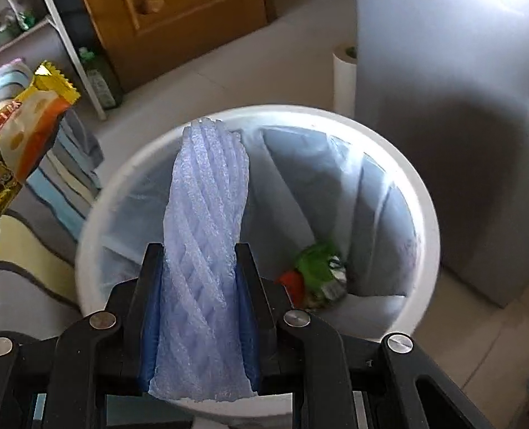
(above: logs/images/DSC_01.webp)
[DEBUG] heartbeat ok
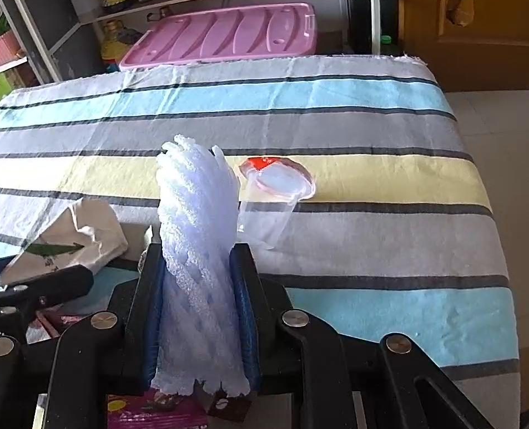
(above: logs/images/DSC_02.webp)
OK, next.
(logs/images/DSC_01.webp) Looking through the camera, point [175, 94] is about 1169 mm away.
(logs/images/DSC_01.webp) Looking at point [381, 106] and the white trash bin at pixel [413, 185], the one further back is point [381, 106].
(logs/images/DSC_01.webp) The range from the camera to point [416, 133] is 529 mm.
